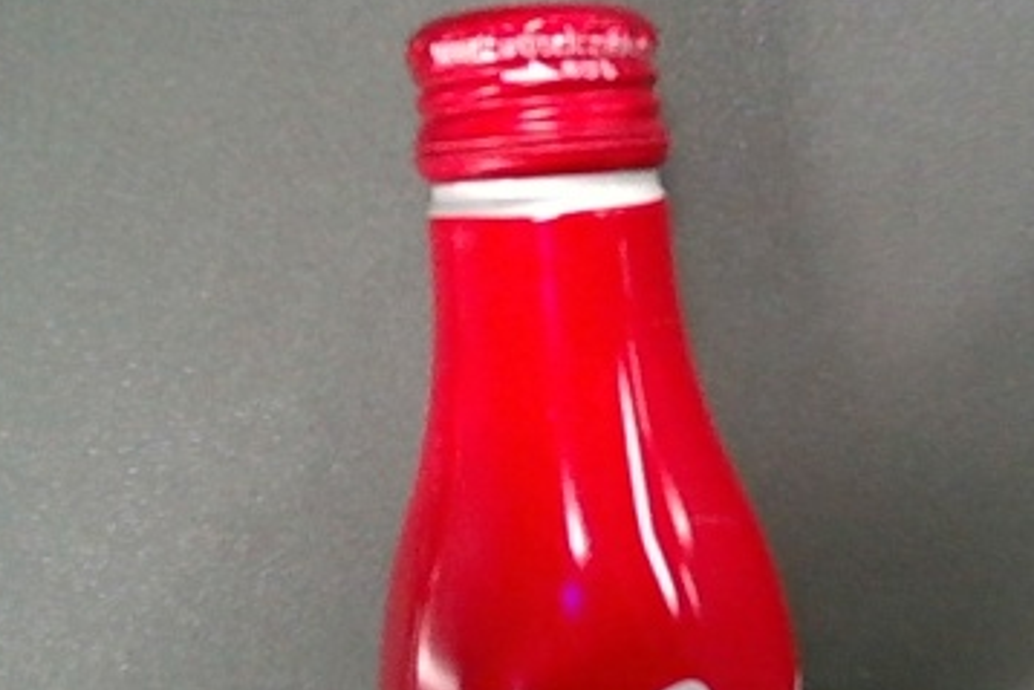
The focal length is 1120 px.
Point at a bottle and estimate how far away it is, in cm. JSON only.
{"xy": [587, 656], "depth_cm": 11.6}
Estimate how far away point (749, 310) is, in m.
0.154
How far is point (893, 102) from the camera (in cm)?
14.8
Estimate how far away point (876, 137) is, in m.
0.149
